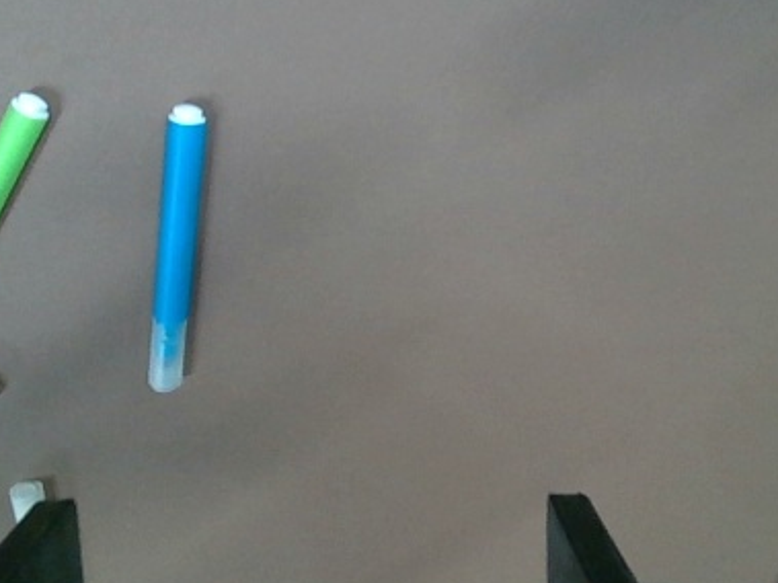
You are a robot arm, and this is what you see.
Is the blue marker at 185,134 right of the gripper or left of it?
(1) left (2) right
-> 1
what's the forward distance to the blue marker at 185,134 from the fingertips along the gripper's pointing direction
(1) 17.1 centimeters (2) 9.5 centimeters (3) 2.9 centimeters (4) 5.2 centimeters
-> 1
